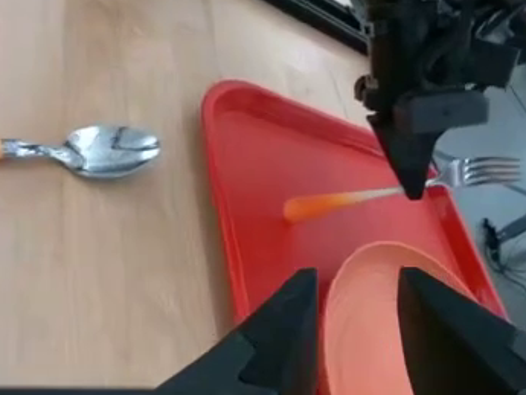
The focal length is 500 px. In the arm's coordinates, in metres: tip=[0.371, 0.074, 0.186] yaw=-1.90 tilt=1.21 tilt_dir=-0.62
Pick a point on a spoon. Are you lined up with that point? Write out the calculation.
Spoon: pixel (109, 151)
Going straight down, the gripper lands: below the image
Offset right in the image ~ -0.040 m
Offset up in the image ~ 0.176 m
Image right, in the arm's axes = (cos(yaw), sin(yaw)) = (cos(-1.90), sin(-1.90)) = (-0.323, -0.946)
Image up, in the arm's axes = (-sin(yaw), cos(yaw)) = (0.946, -0.323)
Move = offset right * image right + offset up * image up = -0.040 * (-0.323, -0.946) + 0.176 * (0.946, -0.323) = (0.179, -0.019) m
Goal = tip + move = (0.371, 0.074) + (0.179, -0.019) = (0.550, 0.055) m
Length of the move = sqrt(0.179**2 + (-0.019)**2) = 0.180 m
Lined up (within 0.02 m)? 0.180 >= 0.02, so no
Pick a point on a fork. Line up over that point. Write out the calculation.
Fork: pixel (322, 206)
Going straight down, the gripper lands: below the image
Offset right in the image ~ 0.129 m
Offset up in the image ~ 0.219 m
Image right, in the arm's axes = (cos(yaw), sin(yaw)) = (cos(-1.90), sin(-1.90)) = (-0.323, -0.946)
Image up, in the arm's axes = (-sin(yaw), cos(yaw)) = (0.946, -0.323)
Move = offset right * image right + offset up * image up = 0.129 * (-0.323, -0.946) + 0.219 * (0.946, -0.323) = (0.166, -0.193) m
Goal = tip + move = (0.371, 0.074) + (0.166, -0.193) = (0.537, -0.119) m
Length of the move = sqrt(0.166**2 + (-0.193)**2) = 0.255 m
Already lined up (within 0.02 m)? 0.255 >= 0.02, so no
